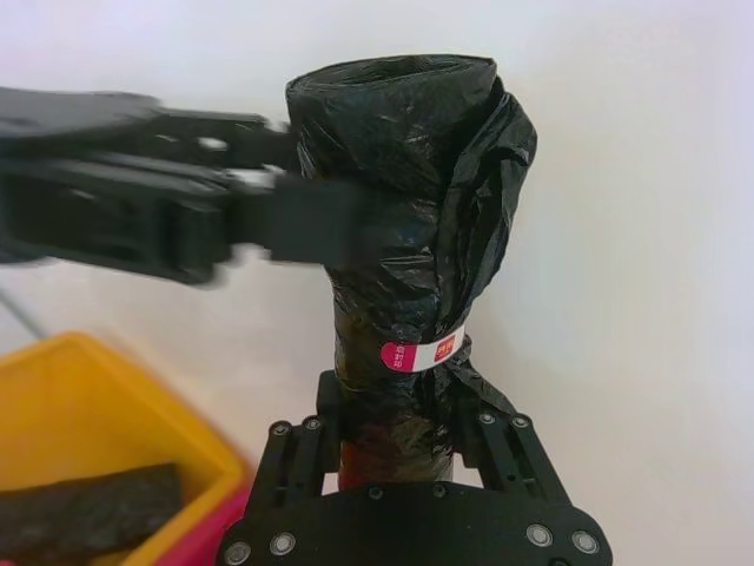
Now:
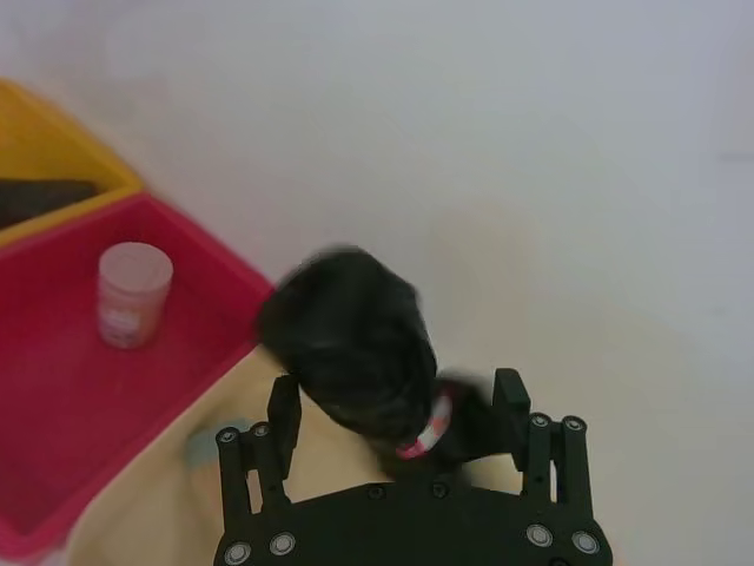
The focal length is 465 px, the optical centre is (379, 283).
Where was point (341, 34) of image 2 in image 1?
[572, 308]
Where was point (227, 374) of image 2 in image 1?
out of view
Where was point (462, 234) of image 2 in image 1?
out of view
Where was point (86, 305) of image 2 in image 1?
out of view
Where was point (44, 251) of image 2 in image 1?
out of view
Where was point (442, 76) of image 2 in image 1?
out of view
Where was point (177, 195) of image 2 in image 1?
hidden
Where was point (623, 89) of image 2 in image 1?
out of view
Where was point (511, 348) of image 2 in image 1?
out of view
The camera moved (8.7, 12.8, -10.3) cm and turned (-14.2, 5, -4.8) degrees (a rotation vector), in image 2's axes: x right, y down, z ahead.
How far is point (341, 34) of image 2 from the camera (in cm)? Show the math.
Same point in image 1: (572, 308)
Lens distortion: small
Corrected for the turn = (572, 308) rotated by (14.2, -5, 4.8) degrees = (530, 207)
Disparity in x = 530 - 341 = 189 px
Pixels from centre = 530 - 379 = 151 px
Depth = (focal length * move right - pixels from centre * move ahead) / disparity = (465 * 8.7 - 151 * (-10.3)) / 189 = (4045.5 - (-1555.3)) / 189 = 5600.8 / 189 = 29.6 cm
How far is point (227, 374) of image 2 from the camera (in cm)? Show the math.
Same point in image 1: out of view, so can't triangulate
Estimated depth: about 32.7 cm
